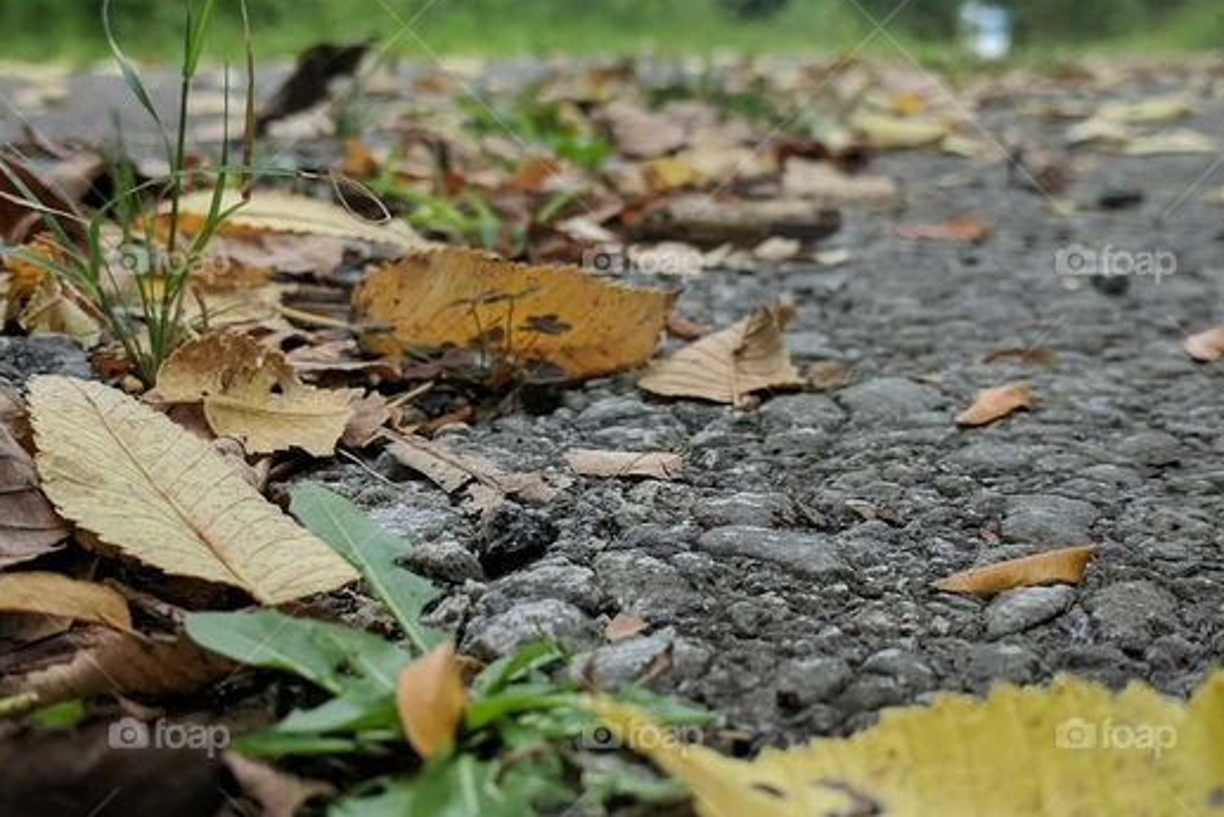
the green leaf near (304,650) to pixel (74,519) straight line (inches): 1
the yellow leaf near (169,496) z distance from camera (inches): 7
depth to the green foliage near (453,787) (inches): 6
the green leaf near (304,650) range from camera (inches): 7
pixel (1,536) z distance from camera (inches): 7
range to pixel (242,695) (inches): 7
est. distance the green foliage near (453,787) to the yellow leaf near (169,496) (inches): 2
